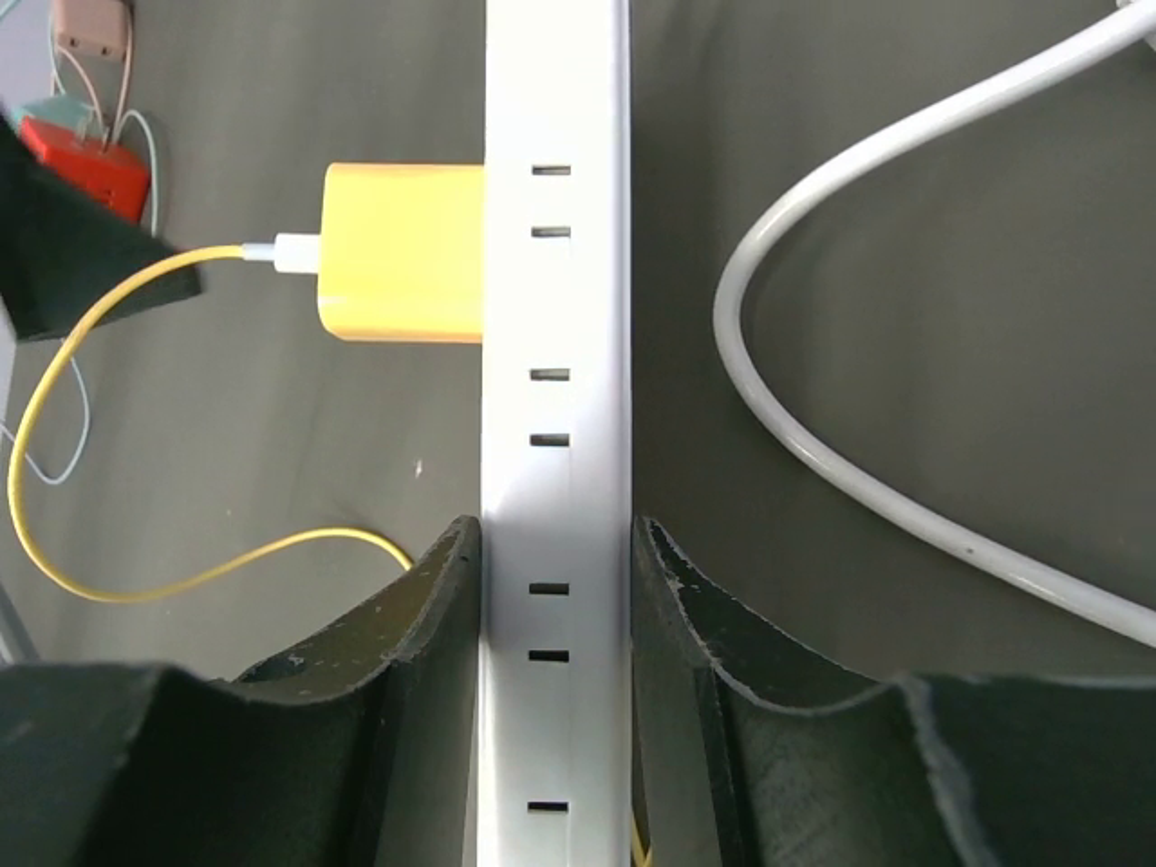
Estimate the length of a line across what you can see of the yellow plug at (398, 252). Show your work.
Real span ≈ 4.2 cm
Opposite edges: (398, 339), (400, 164)
Span in pixels = √((400 − 398)² + (339 − 164)²) = 175 px
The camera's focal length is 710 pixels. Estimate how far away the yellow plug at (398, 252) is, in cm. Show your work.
Distance from the camera = focal length × real span / span in pixels = 710 × 4.2 / 175 = 17.0 cm
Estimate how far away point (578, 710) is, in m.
0.14
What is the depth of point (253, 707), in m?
0.04
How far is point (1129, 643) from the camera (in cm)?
13.5
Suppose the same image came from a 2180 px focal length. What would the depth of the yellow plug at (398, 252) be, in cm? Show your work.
Distance from the camera = focal length × real span / span in pixels = 2180 × 4.2 / 175 = 52.3 cm
